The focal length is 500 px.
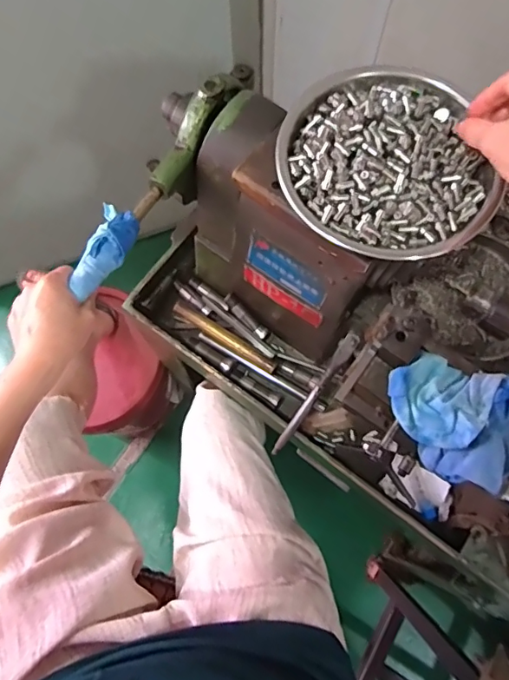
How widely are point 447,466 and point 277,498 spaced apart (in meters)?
0.22

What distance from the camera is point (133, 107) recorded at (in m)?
1.10

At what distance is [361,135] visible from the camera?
378 mm

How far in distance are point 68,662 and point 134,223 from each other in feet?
1.36

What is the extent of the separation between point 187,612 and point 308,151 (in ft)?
1.46

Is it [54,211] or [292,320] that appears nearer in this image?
[292,320]

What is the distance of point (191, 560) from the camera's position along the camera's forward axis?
0.56 m

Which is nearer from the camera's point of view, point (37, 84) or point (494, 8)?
point (494, 8)

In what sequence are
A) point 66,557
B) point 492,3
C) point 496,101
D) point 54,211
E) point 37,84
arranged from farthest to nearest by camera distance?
point 54,211
point 37,84
point 492,3
point 66,557
point 496,101

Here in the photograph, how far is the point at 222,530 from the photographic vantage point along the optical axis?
0.57m

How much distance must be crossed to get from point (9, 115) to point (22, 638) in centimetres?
95.4

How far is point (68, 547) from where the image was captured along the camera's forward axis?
536mm

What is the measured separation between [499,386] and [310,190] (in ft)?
0.79

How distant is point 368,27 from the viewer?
31.62 inches

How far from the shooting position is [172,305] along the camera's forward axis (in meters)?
0.71

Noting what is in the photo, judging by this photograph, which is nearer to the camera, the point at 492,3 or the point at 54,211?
the point at 492,3

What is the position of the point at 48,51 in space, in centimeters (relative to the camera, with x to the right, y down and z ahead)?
(-40.7, -57.1, 95.1)

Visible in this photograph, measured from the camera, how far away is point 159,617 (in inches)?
19.36

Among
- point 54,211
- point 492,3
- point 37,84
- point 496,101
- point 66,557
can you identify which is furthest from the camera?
point 54,211

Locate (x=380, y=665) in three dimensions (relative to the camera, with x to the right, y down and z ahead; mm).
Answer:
(244, 633, 998)

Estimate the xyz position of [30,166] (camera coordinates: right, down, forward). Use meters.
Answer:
(-0.508, -0.394, 1.094)

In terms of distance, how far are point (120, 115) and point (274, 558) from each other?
98.5 centimetres

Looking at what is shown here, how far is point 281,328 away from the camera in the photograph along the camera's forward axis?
685 millimetres
